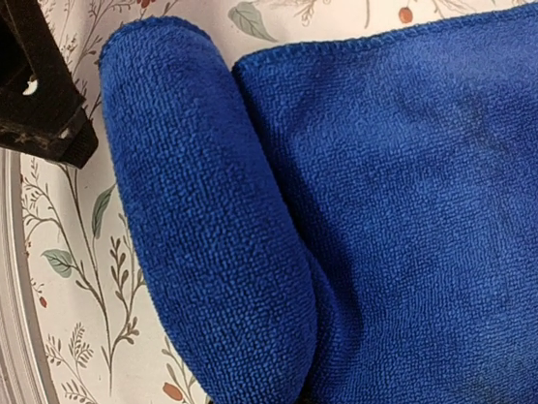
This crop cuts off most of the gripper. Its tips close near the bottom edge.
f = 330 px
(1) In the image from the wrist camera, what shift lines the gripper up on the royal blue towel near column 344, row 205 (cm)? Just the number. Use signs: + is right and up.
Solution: [2.6, 5.3]
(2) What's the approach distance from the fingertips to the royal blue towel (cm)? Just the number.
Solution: 2.7
